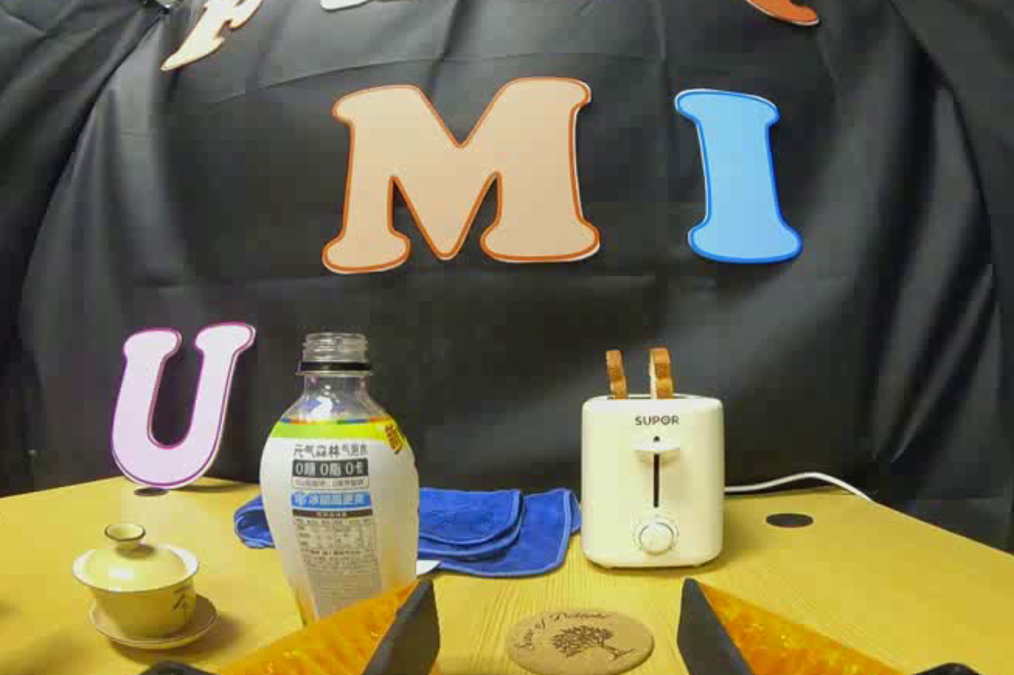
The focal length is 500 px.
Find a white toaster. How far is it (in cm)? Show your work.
Position in the image: (652, 478)
Edges: (581, 481), (724, 481)
Span in the image = 724 - 581 = 143 px
Physical span ~ 12.4 cm
Depth = focal length * physical span / span in the image = 500 * 12.4 / 143 = 43.4 cm
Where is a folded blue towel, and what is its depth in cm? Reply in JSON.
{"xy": [475, 526], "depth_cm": 47.9}
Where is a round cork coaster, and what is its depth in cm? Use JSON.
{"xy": [581, 643], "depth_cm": 28.1}
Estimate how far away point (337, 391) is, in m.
0.177
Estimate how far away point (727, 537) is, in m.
0.491
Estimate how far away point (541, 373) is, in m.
0.657
